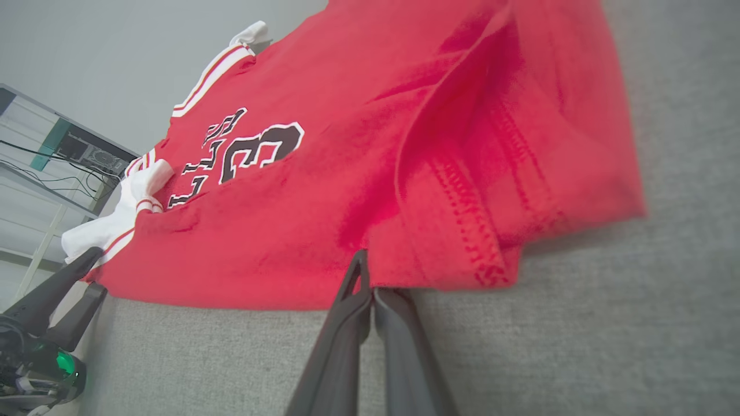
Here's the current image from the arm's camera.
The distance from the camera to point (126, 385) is 178mm.
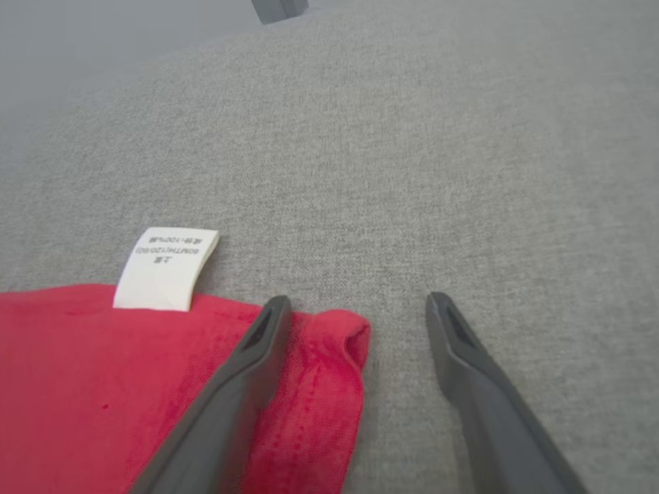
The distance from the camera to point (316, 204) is 120mm.
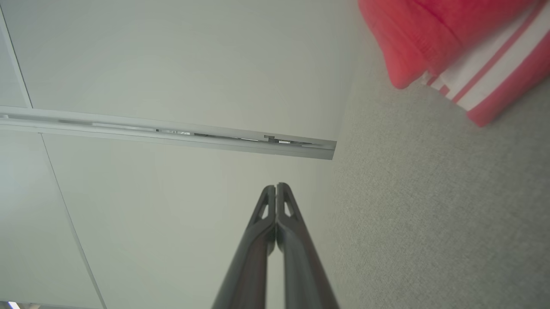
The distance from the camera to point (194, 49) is 494mm.
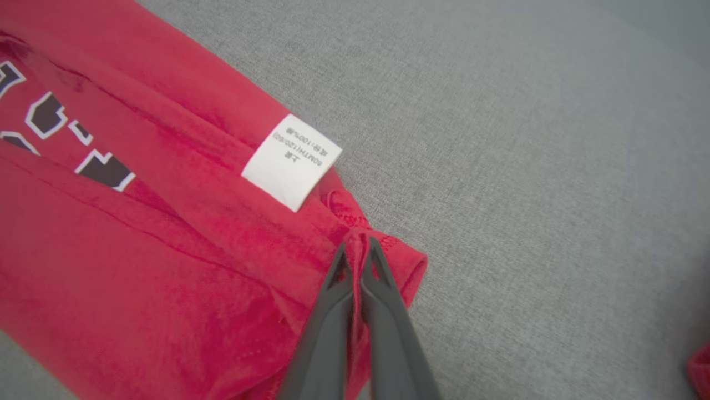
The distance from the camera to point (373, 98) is 147mm.
